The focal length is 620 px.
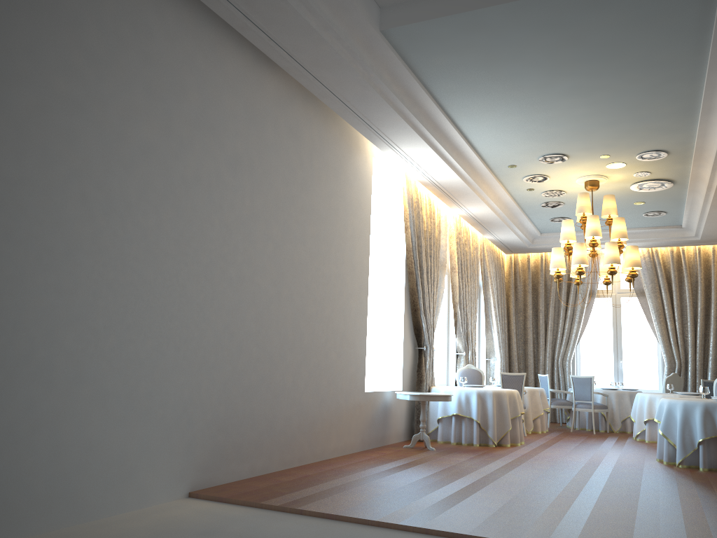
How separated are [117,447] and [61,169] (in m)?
2.01

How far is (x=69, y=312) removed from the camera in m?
4.18

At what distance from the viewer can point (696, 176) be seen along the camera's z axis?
9.83 m

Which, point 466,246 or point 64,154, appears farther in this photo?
point 466,246

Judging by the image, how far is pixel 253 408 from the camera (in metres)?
6.03

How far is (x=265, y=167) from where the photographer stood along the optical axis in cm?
637

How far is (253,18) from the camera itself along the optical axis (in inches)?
214

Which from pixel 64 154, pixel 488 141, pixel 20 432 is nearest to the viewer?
pixel 20 432

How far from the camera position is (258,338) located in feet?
20.2

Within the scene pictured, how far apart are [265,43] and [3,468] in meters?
4.13

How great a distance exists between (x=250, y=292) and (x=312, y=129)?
2.30m

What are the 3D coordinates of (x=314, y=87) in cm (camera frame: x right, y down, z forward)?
(-47, -197, 672)

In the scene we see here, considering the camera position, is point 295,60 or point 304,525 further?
point 295,60

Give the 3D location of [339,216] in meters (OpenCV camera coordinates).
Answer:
(-0.23, -0.67, 7.86)

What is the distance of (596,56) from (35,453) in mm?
6098

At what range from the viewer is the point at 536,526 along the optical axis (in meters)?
4.45

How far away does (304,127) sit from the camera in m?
7.12

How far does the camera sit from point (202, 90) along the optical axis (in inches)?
217

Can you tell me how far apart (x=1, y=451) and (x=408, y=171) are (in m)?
6.91

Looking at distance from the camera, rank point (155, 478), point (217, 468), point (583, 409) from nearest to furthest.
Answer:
point (155, 478) < point (217, 468) < point (583, 409)

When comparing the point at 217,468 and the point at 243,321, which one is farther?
the point at 243,321

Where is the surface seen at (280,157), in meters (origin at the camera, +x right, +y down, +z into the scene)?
(-0.83, -1.19, 6.64)

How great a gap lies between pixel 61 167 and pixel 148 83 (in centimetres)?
114
